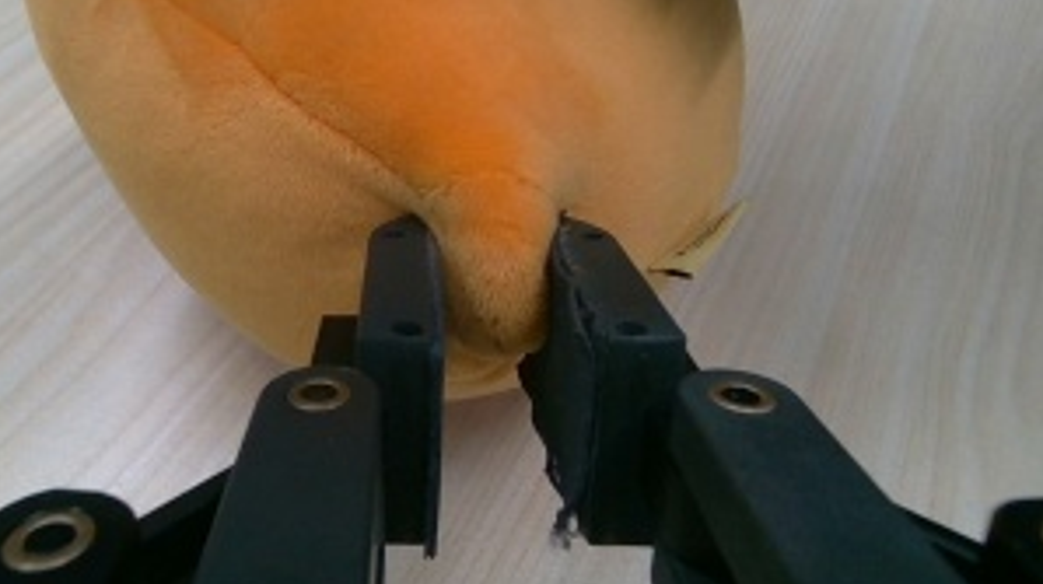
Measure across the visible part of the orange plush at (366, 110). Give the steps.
Physical size ≈ 12.5 cm
Edge pixels: (71, 110), (740, 110)
Size in pixels = 740 - 71 = 669 px
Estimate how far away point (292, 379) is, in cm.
7.3
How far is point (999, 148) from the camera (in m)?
0.221
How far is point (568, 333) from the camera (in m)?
0.086
